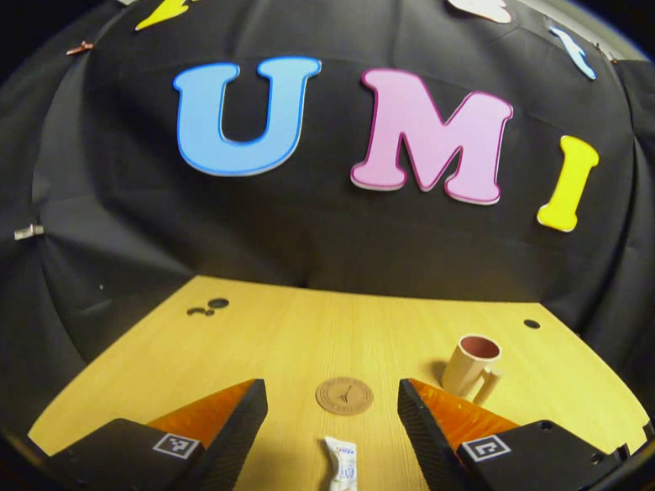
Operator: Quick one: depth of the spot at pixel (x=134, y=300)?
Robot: 24.4 inches
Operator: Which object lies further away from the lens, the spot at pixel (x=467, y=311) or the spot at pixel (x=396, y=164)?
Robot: the spot at pixel (x=467, y=311)
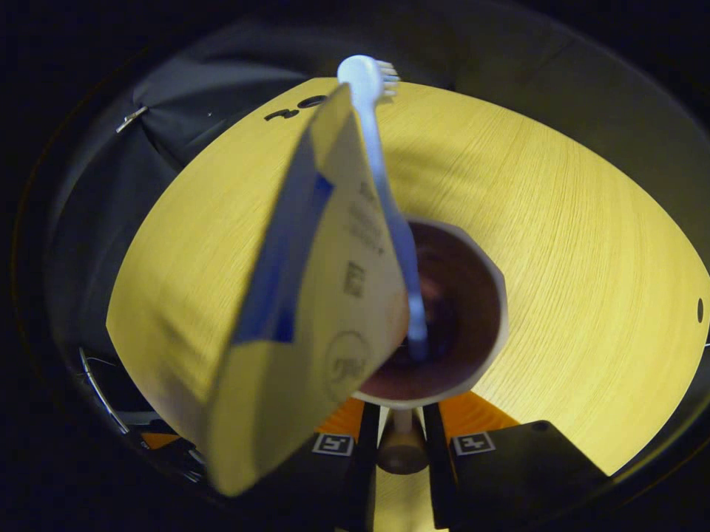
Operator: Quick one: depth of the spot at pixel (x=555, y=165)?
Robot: 7.3 inches
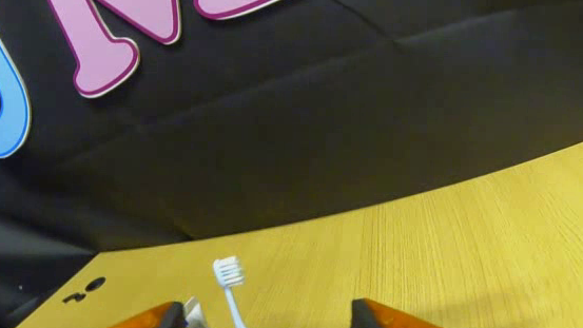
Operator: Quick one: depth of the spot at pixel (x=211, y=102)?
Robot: 15.3 inches
